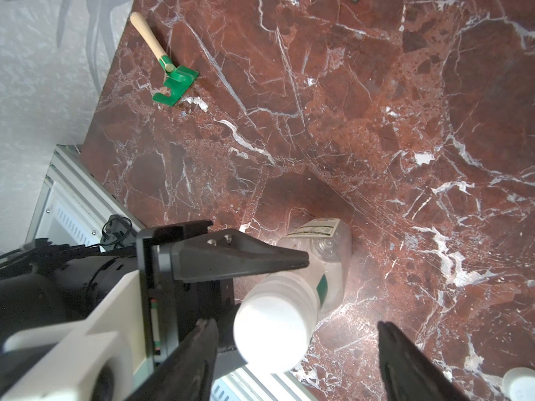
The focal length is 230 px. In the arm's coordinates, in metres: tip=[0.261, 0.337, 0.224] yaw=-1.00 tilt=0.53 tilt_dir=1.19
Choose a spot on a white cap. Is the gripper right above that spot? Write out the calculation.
White cap: at (526, 386)
Where the gripper would land: (305, 316)
Offset right in the image ~ 0.187 m
Offset up in the image ~ -0.137 m
Image right, in the arm's axes = (cos(yaw), sin(yaw)) = (cos(-1.00), sin(-1.00)) = (0.540, -0.841)
Image up, in the arm's axes = (-sin(yaw), cos(yaw)) = (0.841, 0.540)
Move = offset right * image right + offset up * image up = 0.187 * (0.540, -0.841) + (-0.137) * (0.841, 0.540) = (-0.014, -0.231) m
Target = tip + move = (0.261, 0.337) + (-0.014, -0.231) = (0.247, 0.106) m
Length of the move = sqrt((-0.014)**2 + (-0.231)**2) = 0.231 m
Lined up (within 0.02 m)? 0.231 >= 0.02, so no
